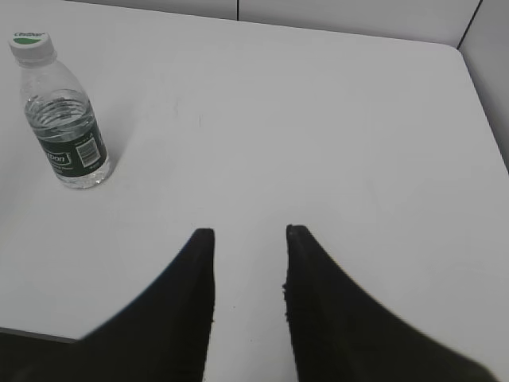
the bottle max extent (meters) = 0.163
